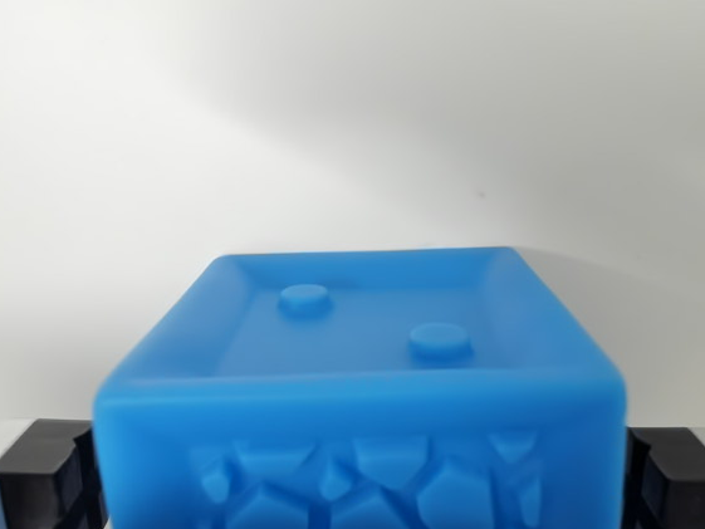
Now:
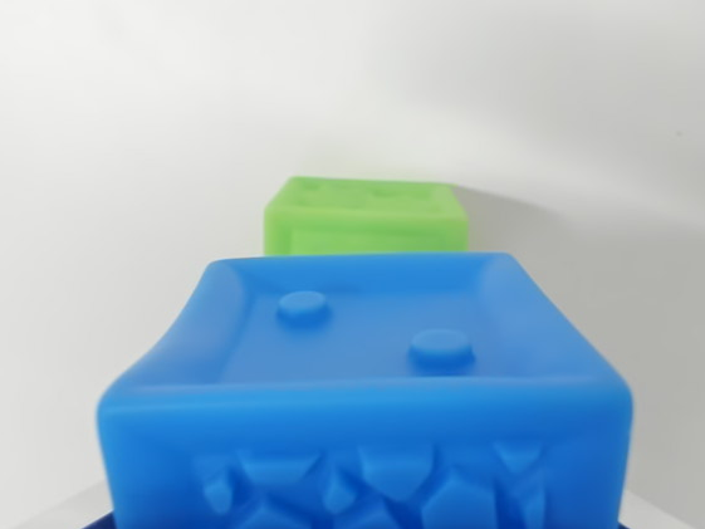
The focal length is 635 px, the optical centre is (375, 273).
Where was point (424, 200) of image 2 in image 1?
out of view
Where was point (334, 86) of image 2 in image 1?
out of view
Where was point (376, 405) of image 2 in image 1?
moved
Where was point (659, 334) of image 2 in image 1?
out of view
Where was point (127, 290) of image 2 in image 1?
out of view
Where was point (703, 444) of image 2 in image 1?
out of view
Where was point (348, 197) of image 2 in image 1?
out of view
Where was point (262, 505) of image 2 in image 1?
moved
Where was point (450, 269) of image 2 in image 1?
moved
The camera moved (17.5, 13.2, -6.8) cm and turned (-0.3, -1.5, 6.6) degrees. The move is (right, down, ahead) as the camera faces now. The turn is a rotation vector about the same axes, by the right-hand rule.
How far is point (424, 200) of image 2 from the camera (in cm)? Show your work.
In image 1: out of view, so can't triangulate
Estimated depth ≈ 19.0 cm
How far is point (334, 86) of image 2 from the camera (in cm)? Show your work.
In image 1: out of view, so can't triangulate
Estimated depth ≈ 20.5 cm
